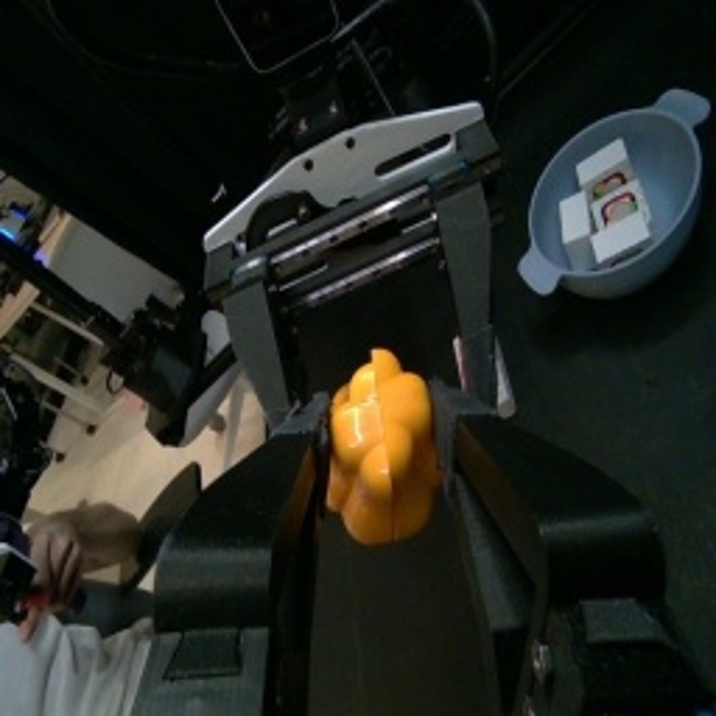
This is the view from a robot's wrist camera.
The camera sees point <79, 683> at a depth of 59.8 centimetres.
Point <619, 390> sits 31.7 centimetres from the camera.
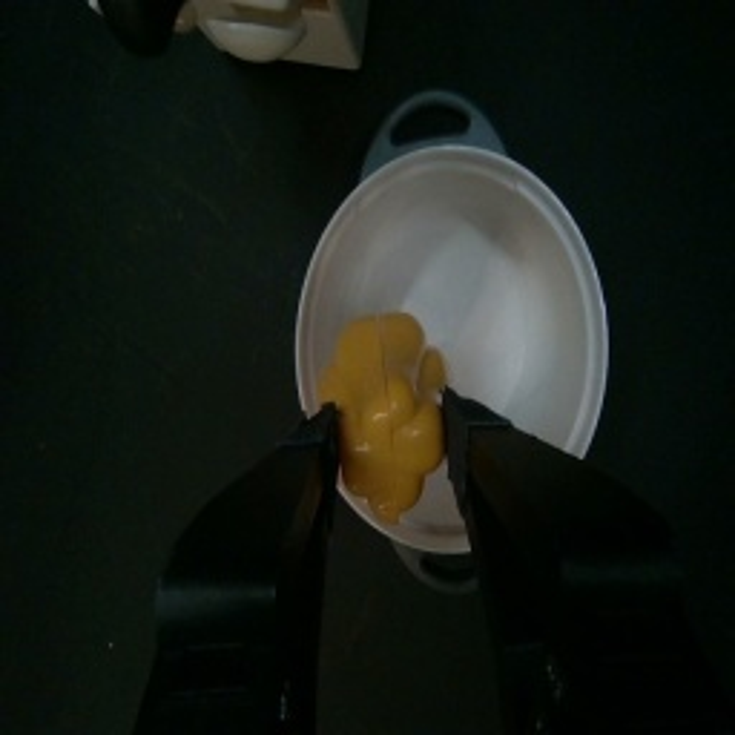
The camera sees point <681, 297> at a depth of 18.3 centimetres.
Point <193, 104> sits 21.0 centimetres from the camera.
